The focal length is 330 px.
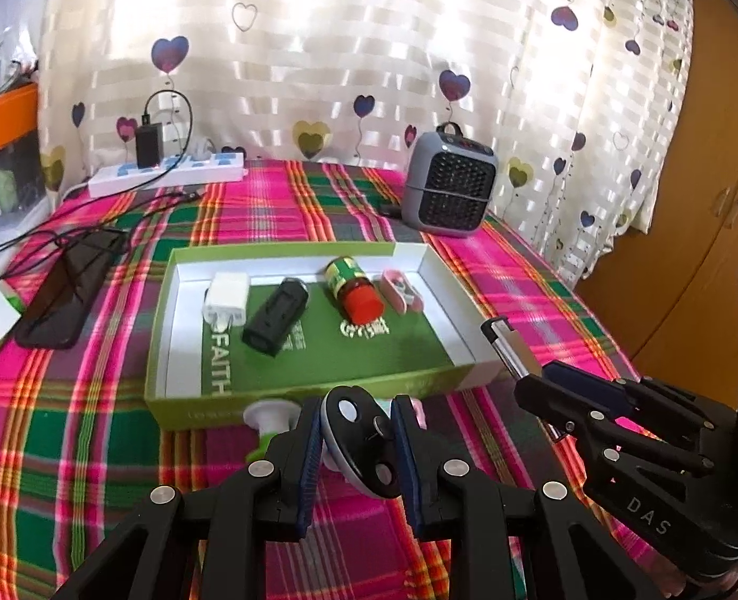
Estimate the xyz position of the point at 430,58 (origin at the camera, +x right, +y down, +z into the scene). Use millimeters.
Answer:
(120, -453, 486)

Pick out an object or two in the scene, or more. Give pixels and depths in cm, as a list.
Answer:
- single dark oval clip (363, 446): 10.1 cm
- red cap (354, 291): 24.9 cm

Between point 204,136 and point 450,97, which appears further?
point 450,97

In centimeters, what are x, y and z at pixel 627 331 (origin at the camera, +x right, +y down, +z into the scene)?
(84.0, 8.4, 81.7)

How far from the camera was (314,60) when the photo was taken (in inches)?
16.88

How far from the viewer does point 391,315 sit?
278 millimetres

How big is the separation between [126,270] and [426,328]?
0.935ft

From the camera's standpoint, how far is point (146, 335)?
0.20 meters

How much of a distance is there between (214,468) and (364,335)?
0.15 metres

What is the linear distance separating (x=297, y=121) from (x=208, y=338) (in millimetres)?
443

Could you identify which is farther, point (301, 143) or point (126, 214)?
point (301, 143)

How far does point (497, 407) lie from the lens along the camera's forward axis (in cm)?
23.0

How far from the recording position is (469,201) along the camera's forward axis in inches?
15.31

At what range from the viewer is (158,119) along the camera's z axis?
40.2cm

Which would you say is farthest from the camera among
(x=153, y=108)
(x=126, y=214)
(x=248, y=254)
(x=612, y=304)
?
(x=612, y=304)

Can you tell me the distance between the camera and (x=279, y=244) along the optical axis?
0.27 m

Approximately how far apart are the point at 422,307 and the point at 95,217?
0.42 m

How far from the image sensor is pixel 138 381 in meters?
0.17
